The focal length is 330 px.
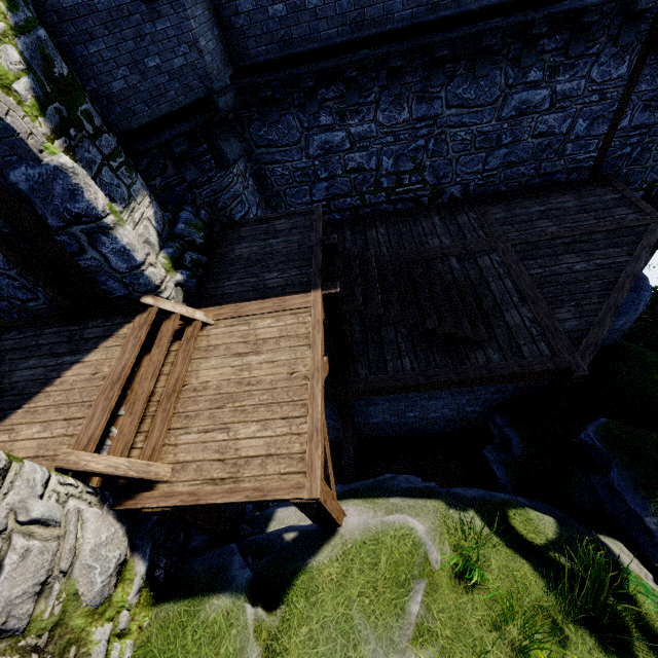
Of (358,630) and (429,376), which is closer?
(358,630)

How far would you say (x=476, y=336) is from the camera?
21.5ft

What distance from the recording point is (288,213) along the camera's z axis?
7414 millimetres

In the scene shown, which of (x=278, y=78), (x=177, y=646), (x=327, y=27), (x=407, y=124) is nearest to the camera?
(x=177, y=646)

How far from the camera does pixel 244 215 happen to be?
8344mm

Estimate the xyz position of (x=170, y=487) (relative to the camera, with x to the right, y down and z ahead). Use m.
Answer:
(-1.87, 1.87, 3.87)

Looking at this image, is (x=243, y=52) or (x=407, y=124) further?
(x=407, y=124)

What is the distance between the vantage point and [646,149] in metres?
9.09

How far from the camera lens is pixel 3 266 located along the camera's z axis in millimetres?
4867

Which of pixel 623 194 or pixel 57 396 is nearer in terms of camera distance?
pixel 57 396

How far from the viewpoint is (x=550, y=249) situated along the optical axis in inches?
319

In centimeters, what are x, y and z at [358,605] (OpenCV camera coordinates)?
(33, 312, 372)

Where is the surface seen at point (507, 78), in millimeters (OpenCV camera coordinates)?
(4238, -5948, 7816)

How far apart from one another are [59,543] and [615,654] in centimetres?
586

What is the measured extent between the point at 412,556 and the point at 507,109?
999 cm

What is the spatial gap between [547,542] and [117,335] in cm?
713

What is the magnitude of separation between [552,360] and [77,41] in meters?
9.12

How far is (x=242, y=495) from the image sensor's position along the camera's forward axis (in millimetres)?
3637

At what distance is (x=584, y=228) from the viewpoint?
27.2 ft

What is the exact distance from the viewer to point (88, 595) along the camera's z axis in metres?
3.17

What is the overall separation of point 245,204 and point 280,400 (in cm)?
587

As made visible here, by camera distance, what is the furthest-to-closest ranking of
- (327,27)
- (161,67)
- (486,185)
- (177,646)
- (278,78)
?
1. (486,185)
2. (278,78)
3. (327,27)
4. (161,67)
5. (177,646)

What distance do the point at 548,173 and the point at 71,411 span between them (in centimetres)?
1234
